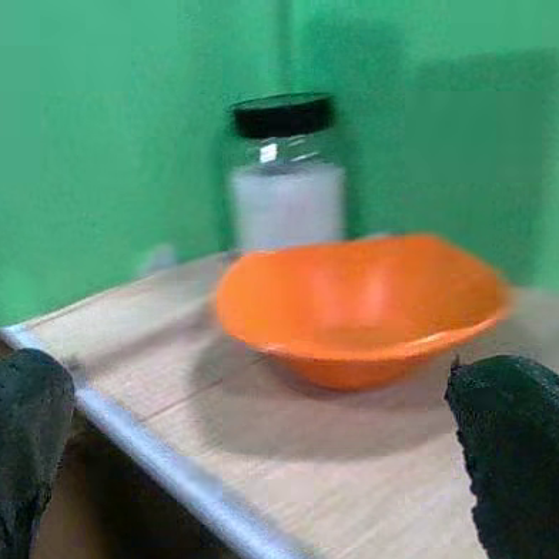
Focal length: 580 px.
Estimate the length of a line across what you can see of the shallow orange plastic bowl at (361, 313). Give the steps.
Actual size: about 17.8 cm
Edge pixels: (225, 329), (509, 297)
Size in the image = sqrt((509 - 225)^2 + (329 - 297)^2) = 286 px
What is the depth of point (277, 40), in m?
0.58
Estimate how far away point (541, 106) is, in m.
0.42
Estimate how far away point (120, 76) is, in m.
0.53
